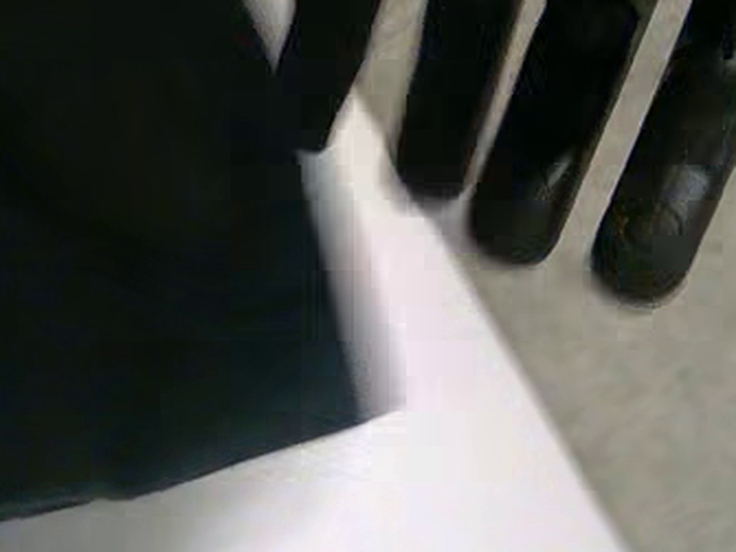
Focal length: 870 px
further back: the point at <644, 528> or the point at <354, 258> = point at <644, 528>
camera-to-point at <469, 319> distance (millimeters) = 530
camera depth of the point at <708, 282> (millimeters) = 512
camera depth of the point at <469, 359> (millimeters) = 492
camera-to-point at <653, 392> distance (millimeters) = 528
